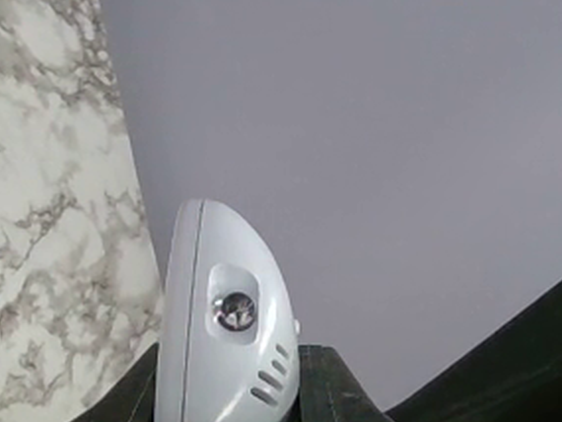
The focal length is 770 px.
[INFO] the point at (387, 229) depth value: 76 cm
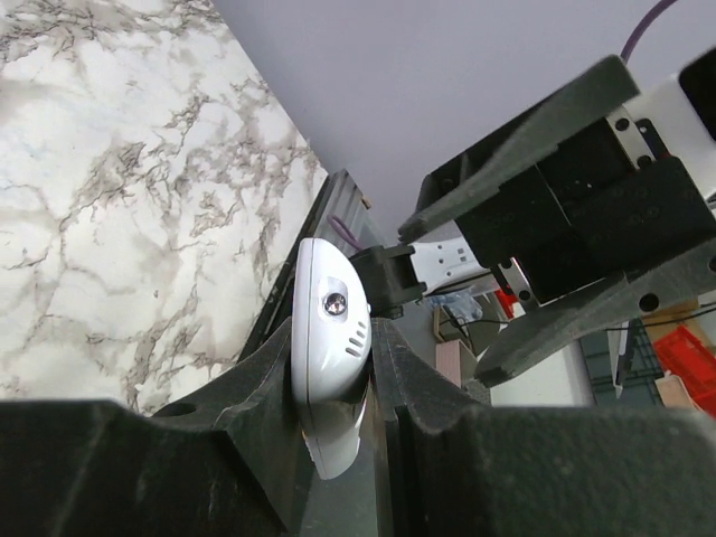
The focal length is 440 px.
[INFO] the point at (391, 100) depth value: 69 cm
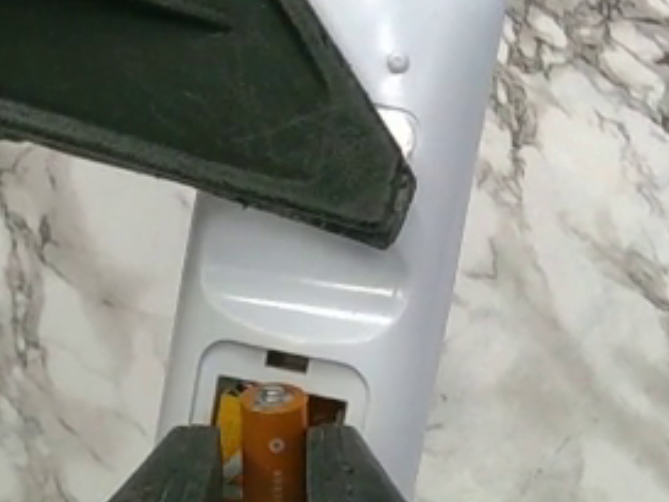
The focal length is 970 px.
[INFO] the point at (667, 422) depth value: 34 cm
